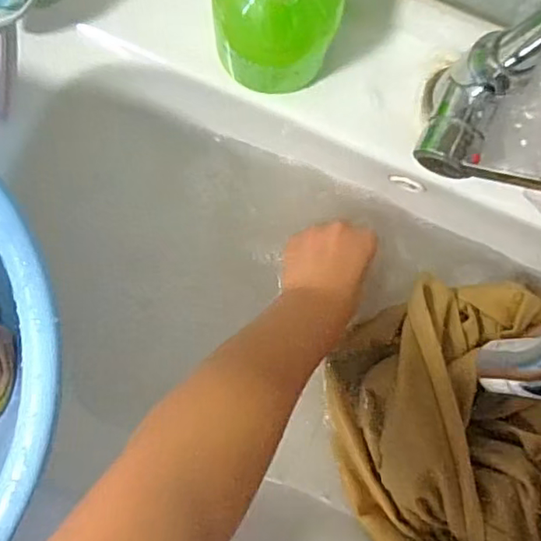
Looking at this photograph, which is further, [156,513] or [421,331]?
[421,331]

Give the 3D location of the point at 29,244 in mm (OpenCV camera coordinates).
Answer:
(-135, -15, 319)

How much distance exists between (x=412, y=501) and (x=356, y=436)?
0.069 meters

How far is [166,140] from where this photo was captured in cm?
47.0

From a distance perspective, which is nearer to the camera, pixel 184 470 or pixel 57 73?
pixel 184 470

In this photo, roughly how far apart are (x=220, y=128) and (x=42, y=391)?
25.4 cm

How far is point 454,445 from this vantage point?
1.433 feet

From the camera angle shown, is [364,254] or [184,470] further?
[364,254]

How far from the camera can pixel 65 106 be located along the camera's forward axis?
0.435 metres

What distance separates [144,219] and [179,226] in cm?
3.0

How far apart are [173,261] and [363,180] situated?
0.569ft

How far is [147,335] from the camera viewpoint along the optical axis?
479 millimetres

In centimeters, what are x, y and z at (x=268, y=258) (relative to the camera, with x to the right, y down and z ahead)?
(-0.2, -1.1, 49.2)

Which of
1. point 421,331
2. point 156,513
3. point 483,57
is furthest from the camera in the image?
point 421,331

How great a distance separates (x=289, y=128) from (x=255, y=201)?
6.7cm

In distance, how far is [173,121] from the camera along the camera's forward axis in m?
0.466

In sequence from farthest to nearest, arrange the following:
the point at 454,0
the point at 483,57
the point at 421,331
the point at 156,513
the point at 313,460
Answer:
1. the point at 313,460
2. the point at 421,331
3. the point at 454,0
4. the point at 483,57
5. the point at 156,513

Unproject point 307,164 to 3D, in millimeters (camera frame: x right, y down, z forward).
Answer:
(31, -90, 483)

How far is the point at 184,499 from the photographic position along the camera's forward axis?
0.837ft

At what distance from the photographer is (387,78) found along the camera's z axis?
1.369 ft

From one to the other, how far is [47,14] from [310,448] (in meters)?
0.419

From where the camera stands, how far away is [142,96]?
45.4cm

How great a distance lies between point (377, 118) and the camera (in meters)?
0.426
